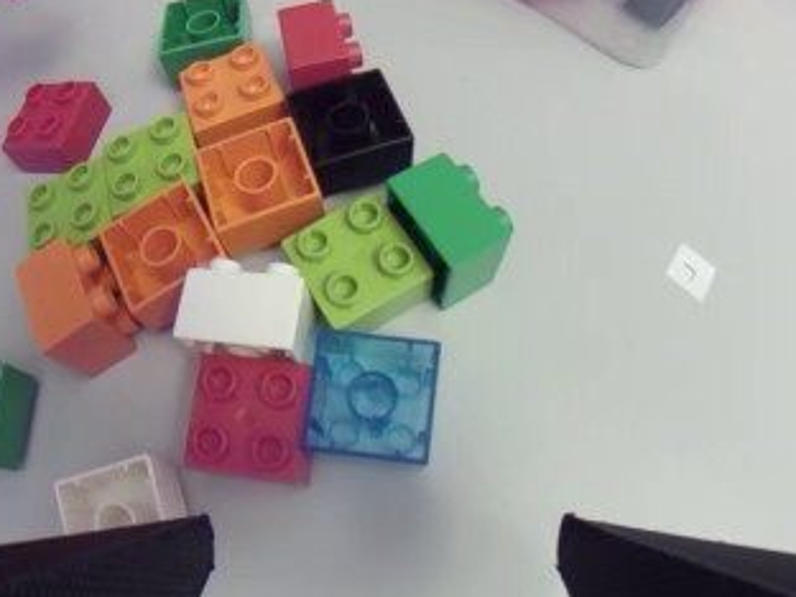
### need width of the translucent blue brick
Approximately 0.030 m.

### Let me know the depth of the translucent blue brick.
The depth is 0.147 m.

